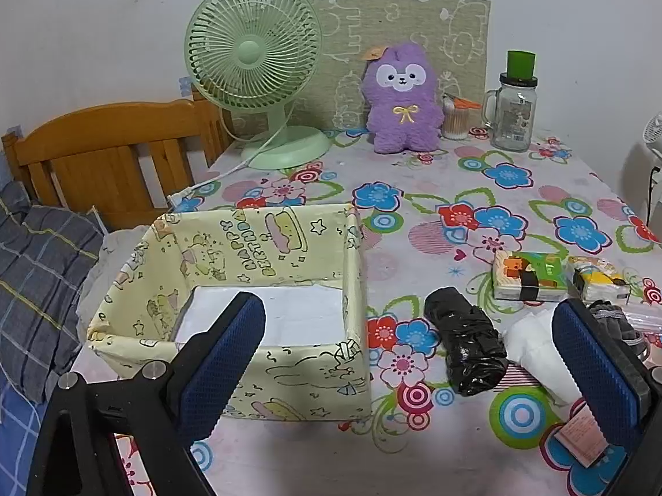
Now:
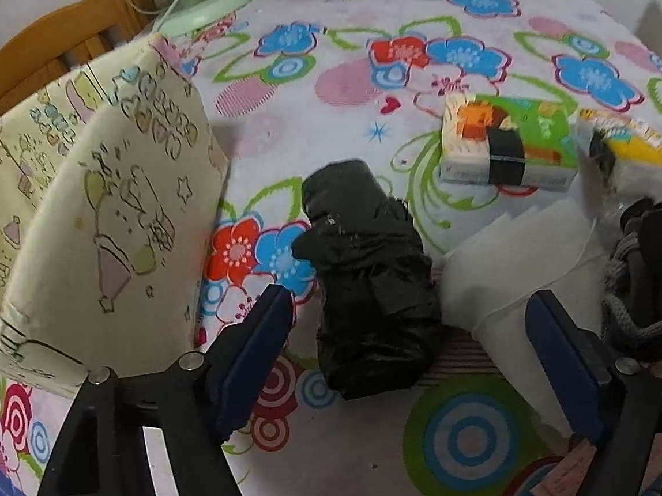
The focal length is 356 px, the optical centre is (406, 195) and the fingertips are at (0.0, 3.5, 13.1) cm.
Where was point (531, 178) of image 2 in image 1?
[541, 296]
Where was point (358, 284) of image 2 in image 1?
[472, 341]
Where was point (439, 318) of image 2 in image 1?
[506, 355]
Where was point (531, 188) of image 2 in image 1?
[541, 301]
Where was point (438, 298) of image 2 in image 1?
[505, 348]
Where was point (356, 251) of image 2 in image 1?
[467, 327]
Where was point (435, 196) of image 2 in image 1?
[491, 307]
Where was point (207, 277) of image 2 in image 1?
[368, 346]
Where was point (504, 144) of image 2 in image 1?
[528, 279]
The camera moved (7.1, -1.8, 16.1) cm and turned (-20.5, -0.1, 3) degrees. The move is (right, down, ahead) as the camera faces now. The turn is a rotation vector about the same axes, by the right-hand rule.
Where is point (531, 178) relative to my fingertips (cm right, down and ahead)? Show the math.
Match in image 1: (541, 296)
Lens distortion: too large to triangulate
Estimated depth ≈ 17.6 cm
Right of the camera ≈ 6.5 cm
Down from the camera ≈ -0.9 cm
Offset = (right, down, depth) - fingertips = (6.5, -0.9, 17.6) - (0.0, 3.5, 13.1) = (6.5, -4.4, 4.5) cm
Would closing now pinch that exact spot? no
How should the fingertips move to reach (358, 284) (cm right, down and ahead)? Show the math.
Match in image 1: (472, 341)
Lens distortion: small
Without the rotation = (472, 341) rotated by (20.5, 0.1, -3) degrees = (472, 203)
Parallax in x = 472 - 358 = 114 px
Pixels from centre = 472 - 406 = 66 px
Depth = (focal length × move right - pixels from centre × move ahead) / parallax = (356 × 7.1 - 66 × 16.1) / 114 = (2527.6 - 1062.6) / 114 = 1465 / 114 = 12.9 cm
Right of the camera = (x - centre x) × depth / focal length = (358 - 406) × 12.9 / 356 = -1.7 cm
Down from the camera = (y - centre y) × depth / focal length = (284 - 195) × 12.9 / 356 = 3.2 cm
Offset = (right, down, depth) - fingertips = (-1.7, 3.2, 12.9) - (0.0, 3.5, 13.1) = (-1.7, -0.3, -0.2) cm
Would closing now pinch that exact spot? yes
